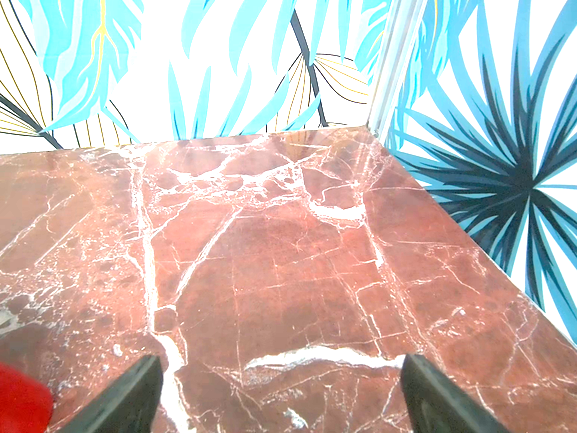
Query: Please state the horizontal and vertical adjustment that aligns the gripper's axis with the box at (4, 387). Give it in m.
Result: left: 0.143 m; down: 0.041 m
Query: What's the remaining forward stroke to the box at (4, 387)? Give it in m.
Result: 0.017 m
